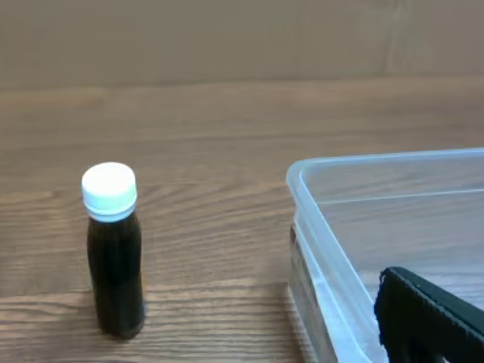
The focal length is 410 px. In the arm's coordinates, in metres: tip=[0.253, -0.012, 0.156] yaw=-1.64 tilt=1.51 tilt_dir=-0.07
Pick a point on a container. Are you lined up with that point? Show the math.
Container: at (463, 215)
Spot straight below the gripper: below the image
Offset right in the image ≈ 0.207 m
Offset up in the image ≈ 0.165 m
Image right, in the arm's axes = (cos(yaw), sin(yaw)) = (cos(-1.64), sin(-1.64)) = (-0.069, -0.998)
Image up, in the arm's axes = (-sin(yaw), cos(yaw)) = (0.998, -0.069)
Move = offset right × image right + offset up × image up = 0.207 × (-0.069, -0.998) + 0.165 × (0.998, -0.069) = (0.150, -0.218) m
Goal = tip + move = (0.253, -0.012) + (0.150, -0.218) = (0.403, -0.230) m
Distance to move = √(0.150² + (-0.218)²) = 0.265 m
Lined up (within 0.02 m)? 0.265 ≥ 0.02, so no
